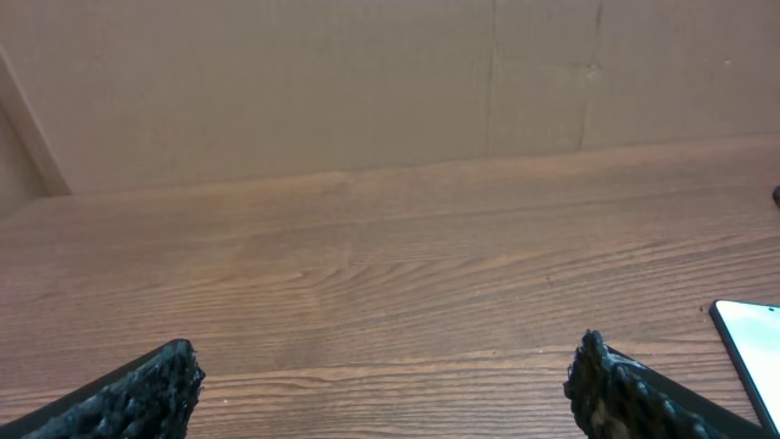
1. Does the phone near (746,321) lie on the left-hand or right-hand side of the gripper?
right
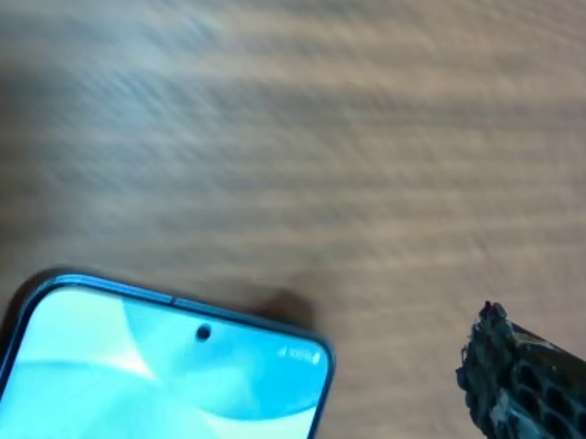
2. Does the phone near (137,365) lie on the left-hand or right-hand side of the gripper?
left
